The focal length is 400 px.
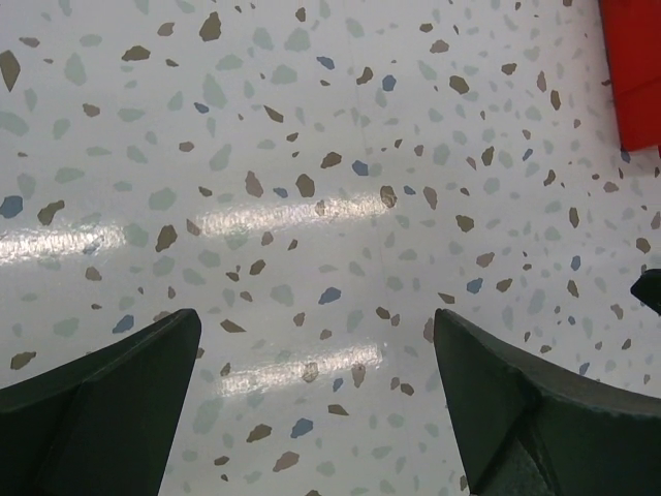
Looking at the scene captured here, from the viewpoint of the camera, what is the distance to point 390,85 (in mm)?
346

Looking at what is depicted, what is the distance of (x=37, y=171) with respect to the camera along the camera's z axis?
263mm

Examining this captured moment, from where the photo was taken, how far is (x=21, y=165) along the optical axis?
0.261m

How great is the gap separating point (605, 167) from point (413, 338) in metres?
0.281

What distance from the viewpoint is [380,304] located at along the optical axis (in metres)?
0.331

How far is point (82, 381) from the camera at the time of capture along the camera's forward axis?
0.265 feet

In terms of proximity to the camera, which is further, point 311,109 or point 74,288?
point 311,109

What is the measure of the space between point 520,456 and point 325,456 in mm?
261

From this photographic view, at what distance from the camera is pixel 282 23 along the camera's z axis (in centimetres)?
32.0

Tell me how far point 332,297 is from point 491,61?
271 mm

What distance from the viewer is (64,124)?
270 millimetres

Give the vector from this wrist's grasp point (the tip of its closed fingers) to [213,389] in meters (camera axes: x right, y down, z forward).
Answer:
(-0.081, 0.075, 0.140)

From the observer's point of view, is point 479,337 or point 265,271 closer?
point 479,337

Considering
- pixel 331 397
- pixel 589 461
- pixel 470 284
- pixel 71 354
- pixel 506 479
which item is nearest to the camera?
pixel 589 461

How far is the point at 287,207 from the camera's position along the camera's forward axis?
31.3 cm

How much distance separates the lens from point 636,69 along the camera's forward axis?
0.396m

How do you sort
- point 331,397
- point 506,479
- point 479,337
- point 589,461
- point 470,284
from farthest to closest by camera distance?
point 470,284 → point 331,397 → point 479,337 → point 506,479 → point 589,461

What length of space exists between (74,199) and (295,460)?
0.802ft

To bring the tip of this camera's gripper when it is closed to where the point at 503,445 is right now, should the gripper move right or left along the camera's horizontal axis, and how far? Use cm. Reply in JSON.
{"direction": "right", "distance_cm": 4.5}

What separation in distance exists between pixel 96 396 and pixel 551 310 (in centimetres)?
39.6

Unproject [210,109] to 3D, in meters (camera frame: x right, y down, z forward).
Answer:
(-0.095, -0.106, 0.299)

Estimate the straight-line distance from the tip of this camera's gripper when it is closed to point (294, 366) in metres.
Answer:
0.173

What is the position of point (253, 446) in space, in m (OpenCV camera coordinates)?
(-0.062, 0.144, 0.295)

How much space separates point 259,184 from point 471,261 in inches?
7.73

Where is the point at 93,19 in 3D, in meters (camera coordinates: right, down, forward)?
(-0.171, -0.163, 0.279)

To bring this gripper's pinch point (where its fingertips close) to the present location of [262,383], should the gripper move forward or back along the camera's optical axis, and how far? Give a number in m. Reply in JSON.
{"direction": "forward", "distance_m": 0.151}
